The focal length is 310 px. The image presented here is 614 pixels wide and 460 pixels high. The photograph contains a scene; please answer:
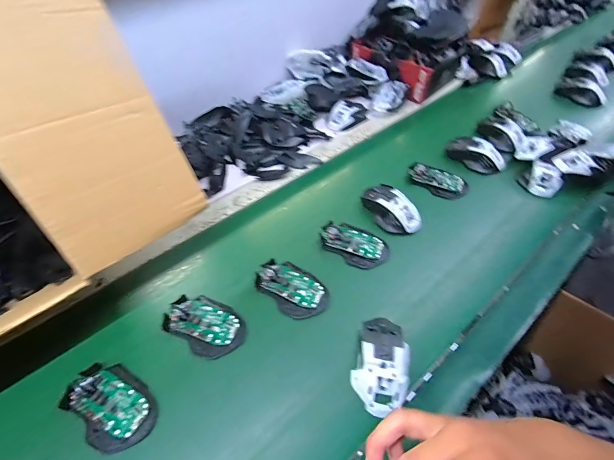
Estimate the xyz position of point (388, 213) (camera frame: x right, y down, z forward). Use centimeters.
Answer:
(14.2, -2.8, 55.0)

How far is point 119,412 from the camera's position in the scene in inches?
14.65

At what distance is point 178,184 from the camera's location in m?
0.433

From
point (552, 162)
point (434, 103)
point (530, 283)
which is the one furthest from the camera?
point (434, 103)

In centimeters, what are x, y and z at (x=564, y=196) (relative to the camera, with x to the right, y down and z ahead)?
(49.2, -6.4, 60.0)

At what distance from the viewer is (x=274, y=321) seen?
454 millimetres

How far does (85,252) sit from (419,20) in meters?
0.947

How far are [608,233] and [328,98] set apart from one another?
626mm

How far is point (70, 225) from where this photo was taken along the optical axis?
358 millimetres

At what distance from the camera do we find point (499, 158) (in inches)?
25.43

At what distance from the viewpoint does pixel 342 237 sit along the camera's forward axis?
1.734 ft

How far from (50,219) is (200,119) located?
1.656 ft

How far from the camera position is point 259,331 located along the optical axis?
0.443m

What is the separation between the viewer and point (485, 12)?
36.93 inches

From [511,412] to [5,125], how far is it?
0.998m

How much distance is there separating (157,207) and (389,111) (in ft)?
1.908

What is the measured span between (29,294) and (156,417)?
225mm

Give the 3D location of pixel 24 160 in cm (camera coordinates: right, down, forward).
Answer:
(-29.6, -7.3, 32.9)

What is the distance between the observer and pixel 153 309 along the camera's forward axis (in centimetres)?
46.3

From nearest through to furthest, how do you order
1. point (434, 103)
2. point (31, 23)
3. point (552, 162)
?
point (31, 23)
point (552, 162)
point (434, 103)

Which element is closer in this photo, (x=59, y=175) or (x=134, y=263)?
(x=59, y=175)

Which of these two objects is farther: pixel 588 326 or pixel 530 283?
pixel 588 326

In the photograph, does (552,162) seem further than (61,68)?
Yes
